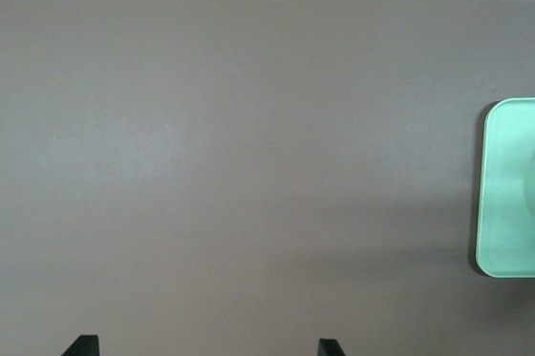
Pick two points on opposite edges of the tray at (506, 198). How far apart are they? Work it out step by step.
True size: about 26.5 cm
Opposite edges: (504, 100), (504, 277)
Size in the image = 277 - 100 = 177 px
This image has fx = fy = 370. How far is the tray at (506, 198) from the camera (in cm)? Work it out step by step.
Distance = focal length * true size / size in the image = 370 * 26.5 / 177 = 55.4 cm
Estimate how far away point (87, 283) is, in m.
0.60
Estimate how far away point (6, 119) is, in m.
0.58
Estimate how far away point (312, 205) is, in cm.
57.3
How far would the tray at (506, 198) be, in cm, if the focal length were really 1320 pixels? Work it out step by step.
Distance = focal length * true size / size in the image = 1320 * 26.5 / 177 = 197.6 cm
